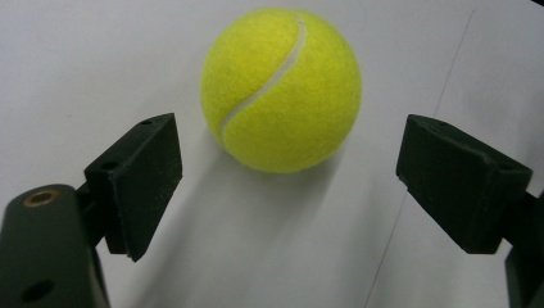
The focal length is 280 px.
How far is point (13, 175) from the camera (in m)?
0.12
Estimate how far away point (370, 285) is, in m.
0.12
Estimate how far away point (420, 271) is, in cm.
13.3
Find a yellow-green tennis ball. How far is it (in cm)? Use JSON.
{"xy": [282, 84], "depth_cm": 9.0}
